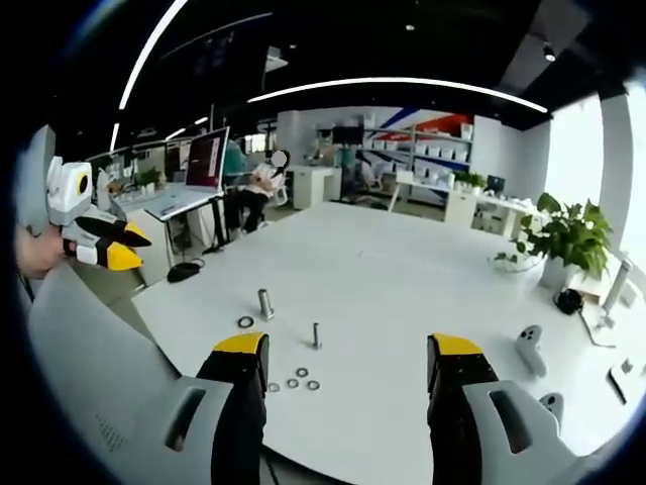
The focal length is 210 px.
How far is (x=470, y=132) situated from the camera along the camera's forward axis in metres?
3.969

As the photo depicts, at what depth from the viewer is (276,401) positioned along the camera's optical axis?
231mm

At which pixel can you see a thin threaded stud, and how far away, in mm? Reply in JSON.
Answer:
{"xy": [316, 335], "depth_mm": 322}

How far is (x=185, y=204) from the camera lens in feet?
1.832

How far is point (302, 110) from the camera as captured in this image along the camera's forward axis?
5.565 meters

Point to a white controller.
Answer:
(531, 348)

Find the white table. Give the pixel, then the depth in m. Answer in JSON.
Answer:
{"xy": [404, 293], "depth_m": 0.491}

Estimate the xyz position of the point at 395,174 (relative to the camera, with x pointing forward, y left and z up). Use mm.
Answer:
(5046, -1374, 1731)

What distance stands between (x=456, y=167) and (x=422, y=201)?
50.09 inches

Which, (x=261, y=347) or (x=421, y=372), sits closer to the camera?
(x=261, y=347)

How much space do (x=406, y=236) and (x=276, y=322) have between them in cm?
62.6

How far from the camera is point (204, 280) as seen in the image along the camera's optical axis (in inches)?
18.96

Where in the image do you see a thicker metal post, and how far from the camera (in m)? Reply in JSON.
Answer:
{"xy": [265, 303], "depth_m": 0.371}

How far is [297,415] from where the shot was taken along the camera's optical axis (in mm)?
215

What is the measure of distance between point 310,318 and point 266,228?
542 mm

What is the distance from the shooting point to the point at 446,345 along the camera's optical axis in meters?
0.083

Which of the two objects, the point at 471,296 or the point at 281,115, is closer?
the point at 471,296

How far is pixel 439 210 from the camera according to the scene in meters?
4.573

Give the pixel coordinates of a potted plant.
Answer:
(565, 243)

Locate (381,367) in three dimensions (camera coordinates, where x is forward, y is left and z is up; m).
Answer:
(0.301, -0.066, -0.200)

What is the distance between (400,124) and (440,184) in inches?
118.85

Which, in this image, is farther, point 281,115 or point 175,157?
point 281,115
